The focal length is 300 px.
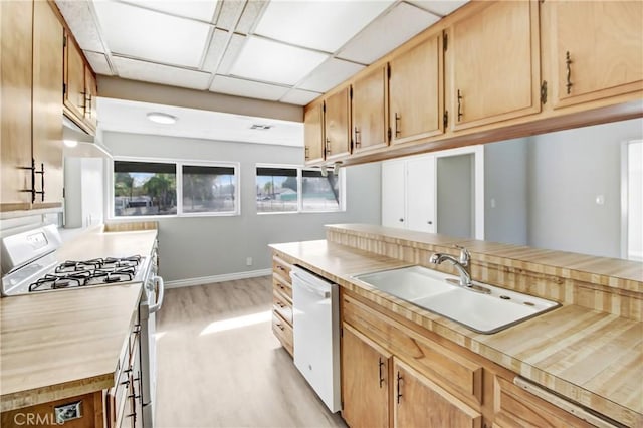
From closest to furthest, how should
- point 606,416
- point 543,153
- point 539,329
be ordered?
point 606,416
point 539,329
point 543,153

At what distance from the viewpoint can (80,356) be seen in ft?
2.83

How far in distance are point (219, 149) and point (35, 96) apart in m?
3.67

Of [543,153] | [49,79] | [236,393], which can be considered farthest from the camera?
[543,153]

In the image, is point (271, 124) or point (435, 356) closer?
point (435, 356)

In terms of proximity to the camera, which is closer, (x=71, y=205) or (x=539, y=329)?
(x=539, y=329)

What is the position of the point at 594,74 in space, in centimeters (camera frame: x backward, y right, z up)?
(-112, 102, 52)

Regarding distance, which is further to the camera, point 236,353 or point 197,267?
point 197,267

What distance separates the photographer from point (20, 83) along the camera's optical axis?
113cm

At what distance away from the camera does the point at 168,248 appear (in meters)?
4.52

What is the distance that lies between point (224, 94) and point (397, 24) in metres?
1.74

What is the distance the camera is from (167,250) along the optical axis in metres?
4.52

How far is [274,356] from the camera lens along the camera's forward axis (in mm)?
2580

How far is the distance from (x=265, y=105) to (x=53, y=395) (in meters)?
2.77

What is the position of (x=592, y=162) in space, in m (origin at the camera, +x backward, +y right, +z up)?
(-4.43, 4.01, 0.77)

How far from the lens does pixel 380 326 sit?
1.41 meters

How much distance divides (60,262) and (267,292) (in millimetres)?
2600

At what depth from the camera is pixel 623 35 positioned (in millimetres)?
1047

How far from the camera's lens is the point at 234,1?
1517 mm

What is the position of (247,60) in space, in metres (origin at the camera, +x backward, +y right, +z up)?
(-2.15, -0.53, 1.10)

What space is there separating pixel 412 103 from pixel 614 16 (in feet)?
3.15

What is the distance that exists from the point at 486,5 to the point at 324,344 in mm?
2018

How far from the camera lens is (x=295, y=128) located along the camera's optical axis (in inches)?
158
